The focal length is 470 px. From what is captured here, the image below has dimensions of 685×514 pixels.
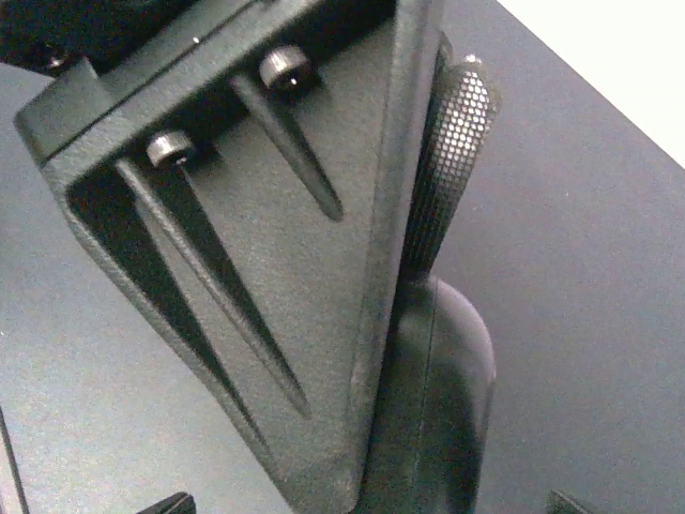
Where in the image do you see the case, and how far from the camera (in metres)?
(451,406), 0.083 metres

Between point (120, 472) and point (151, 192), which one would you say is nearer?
point (151, 192)

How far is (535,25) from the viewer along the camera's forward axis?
66.5cm

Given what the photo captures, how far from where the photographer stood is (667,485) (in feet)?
1.110

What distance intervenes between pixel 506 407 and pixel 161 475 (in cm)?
24.8

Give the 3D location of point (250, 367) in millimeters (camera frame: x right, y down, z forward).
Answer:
(-15, 19, 78)

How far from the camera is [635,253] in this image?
458 millimetres

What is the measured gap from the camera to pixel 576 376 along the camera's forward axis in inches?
14.75

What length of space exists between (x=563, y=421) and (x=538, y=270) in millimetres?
137

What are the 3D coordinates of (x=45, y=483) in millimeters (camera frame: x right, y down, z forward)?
(-178, 135, 280)

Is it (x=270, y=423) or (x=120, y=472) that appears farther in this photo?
(x=120, y=472)

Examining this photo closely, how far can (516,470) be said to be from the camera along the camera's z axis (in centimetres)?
32.8

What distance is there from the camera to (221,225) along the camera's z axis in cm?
7.3

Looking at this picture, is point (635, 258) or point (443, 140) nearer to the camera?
point (443, 140)

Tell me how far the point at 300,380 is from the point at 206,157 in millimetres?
39

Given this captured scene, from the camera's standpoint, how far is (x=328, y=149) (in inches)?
2.64

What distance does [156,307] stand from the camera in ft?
0.241

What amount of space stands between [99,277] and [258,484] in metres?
0.193
